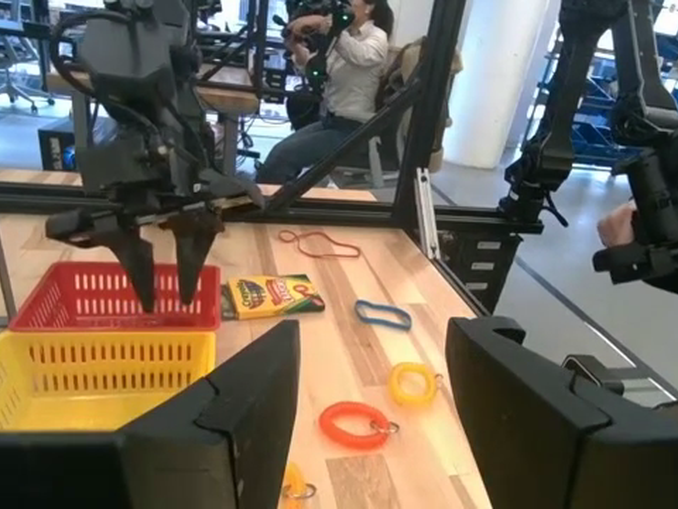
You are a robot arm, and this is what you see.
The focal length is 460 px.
Determine whether the gripper fingers lie to the left or right of the yellow basket @ (54,381) in image coordinates.
A: left
B: right
B
would moving the gripper left put more distance between it and the red basket @ (82,299)?
A: No
B: Yes
A
Will moving the gripper forward by 40 centimetres undershoot the red basket @ (82,299) at the fingertips?
A: Yes
B: No
B
With respect to the image's vertical axis, is the red basket @ (82,299) displaced down or up from the yellow basket @ (54,381)?
A: up
B: down
A
